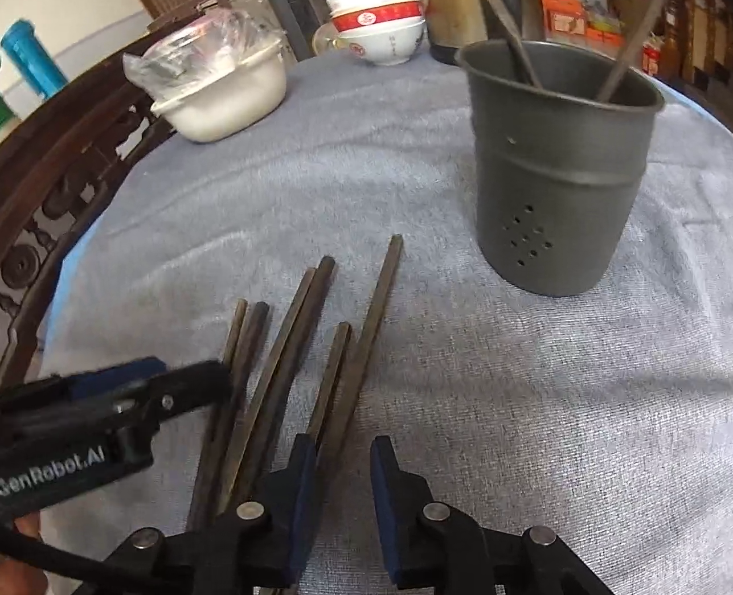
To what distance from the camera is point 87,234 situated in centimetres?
34.9

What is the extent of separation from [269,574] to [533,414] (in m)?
0.113

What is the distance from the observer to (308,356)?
0.162 m

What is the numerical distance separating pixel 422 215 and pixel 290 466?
158 mm

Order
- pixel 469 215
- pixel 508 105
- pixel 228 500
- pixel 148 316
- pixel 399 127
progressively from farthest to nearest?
pixel 399 127 → pixel 148 316 → pixel 469 215 → pixel 228 500 → pixel 508 105

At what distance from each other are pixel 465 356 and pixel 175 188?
0.343 metres

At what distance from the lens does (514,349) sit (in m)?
0.143

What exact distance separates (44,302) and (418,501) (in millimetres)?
492

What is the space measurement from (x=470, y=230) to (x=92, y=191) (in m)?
0.522

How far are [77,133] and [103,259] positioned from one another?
26.1cm

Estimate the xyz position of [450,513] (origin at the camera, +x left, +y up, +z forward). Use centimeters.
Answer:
(-2.1, -5.1, 7.1)

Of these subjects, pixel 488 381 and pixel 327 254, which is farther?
pixel 327 254

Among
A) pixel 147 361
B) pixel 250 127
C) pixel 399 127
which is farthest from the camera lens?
pixel 250 127

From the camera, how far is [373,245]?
0.198 meters

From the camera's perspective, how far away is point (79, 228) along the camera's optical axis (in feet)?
1.211

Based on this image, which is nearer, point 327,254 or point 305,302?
point 305,302

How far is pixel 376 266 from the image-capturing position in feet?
0.618

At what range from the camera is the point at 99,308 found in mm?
245

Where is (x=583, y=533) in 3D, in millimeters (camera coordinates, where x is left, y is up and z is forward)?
(-86, -84, 91)

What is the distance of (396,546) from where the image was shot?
0.205ft

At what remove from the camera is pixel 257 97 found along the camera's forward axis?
34.9 centimetres

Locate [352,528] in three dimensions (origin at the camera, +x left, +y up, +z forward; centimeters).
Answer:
(0.4, -8.8, 11.4)

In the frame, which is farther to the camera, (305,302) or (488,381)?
(305,302)
